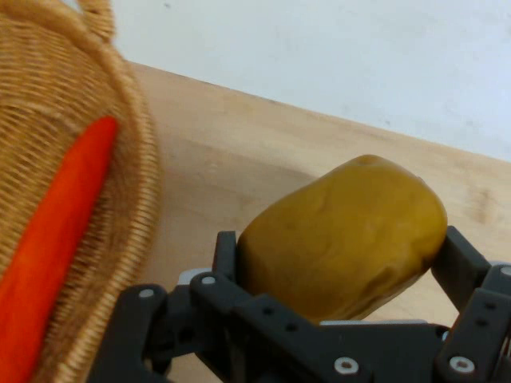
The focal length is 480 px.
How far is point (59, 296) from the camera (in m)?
0.279
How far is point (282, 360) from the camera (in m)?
0.102
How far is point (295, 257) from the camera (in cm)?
16.0
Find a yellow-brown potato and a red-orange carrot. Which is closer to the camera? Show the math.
Yellow-brown potato: pixel (343, 234), depth ≈ 15.8 cm
Red-orange carrot: pixel (56, 240), depth ≈ 26.5 cm
Depths: 15.8 < 26.5
Closer to the camera: yellow-brown potato
